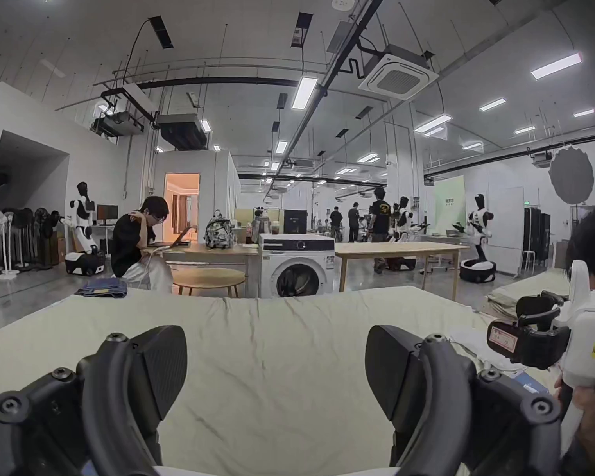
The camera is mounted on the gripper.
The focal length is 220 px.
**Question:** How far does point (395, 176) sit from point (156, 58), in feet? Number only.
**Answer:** 26.1

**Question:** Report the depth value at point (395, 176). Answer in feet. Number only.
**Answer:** 22.1

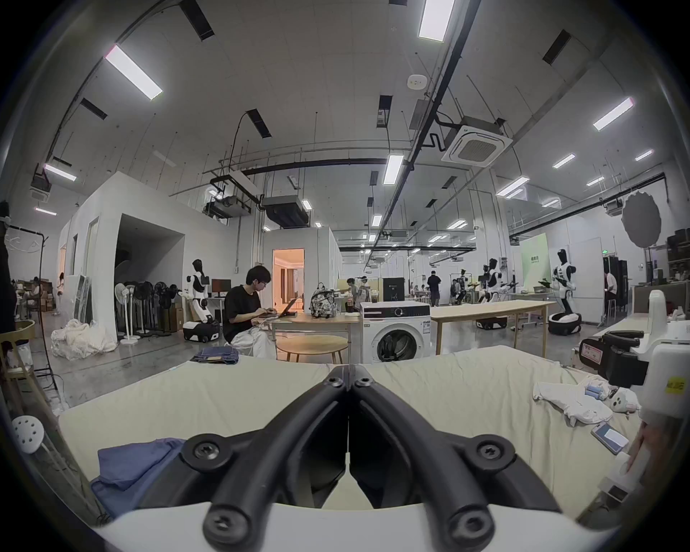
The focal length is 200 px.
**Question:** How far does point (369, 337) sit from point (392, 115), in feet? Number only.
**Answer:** 17.8

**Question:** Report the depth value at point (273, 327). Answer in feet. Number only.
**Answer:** 5.8

